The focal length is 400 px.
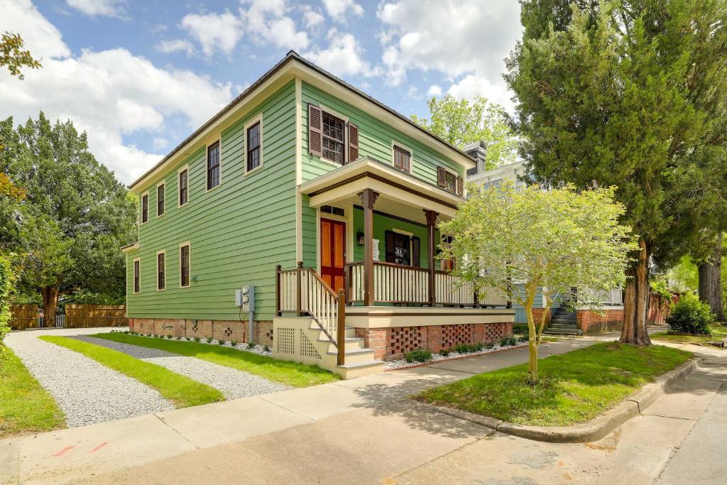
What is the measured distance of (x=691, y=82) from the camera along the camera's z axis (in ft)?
30.5

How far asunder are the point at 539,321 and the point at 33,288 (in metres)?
28.1

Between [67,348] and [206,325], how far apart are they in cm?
358

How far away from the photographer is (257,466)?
3531 mm

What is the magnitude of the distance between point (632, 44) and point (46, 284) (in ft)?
94.1

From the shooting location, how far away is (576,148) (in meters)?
9.52

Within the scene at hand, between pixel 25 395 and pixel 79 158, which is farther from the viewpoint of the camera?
pixel 79 158

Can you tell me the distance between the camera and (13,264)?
73.4ft

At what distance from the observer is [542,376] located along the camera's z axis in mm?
6215

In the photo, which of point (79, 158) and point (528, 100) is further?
point (79, 158)

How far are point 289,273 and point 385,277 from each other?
2.13 metres

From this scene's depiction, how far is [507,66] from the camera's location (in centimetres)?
1150

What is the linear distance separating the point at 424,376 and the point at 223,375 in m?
3.50

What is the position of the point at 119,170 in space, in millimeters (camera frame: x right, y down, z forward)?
(-21283, -6320, 35156)

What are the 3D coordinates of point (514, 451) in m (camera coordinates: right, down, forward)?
(1.48, 2.05, 3.95)

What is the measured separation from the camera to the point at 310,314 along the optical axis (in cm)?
800

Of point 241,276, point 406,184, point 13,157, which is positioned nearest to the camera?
point 406,184

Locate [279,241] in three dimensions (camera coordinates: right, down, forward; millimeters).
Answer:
(-2080, -18, 9961)

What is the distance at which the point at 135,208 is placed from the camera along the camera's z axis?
107ft

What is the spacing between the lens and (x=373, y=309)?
26.3 feet

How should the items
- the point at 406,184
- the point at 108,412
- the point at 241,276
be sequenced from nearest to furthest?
the point at 108,412 < the point at 406,184 < the point at 241,276

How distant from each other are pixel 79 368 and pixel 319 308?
4.68 metres
